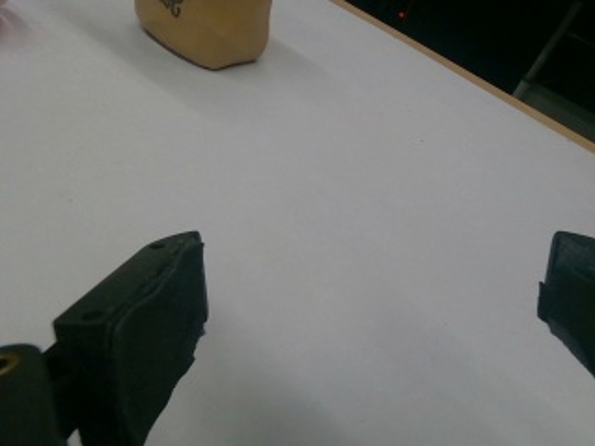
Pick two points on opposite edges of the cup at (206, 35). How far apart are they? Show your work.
Real span ≈ 7.4 cm
Edge pixels: (148, 35), (267, 35)
Span in the image = 267 − 148 = 119 px
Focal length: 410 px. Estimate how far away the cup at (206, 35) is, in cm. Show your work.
Depth = focal length × real span / span in the image = 410 × 7.4 / 119 = 25.5 cm
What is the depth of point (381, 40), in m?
0.402
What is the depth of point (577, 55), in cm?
140.6
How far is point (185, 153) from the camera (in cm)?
19.0
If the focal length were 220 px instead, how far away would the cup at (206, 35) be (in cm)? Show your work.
Depth = focal length × real span / span in the image = 220 × 7.4 / 119 = 13.7 cm
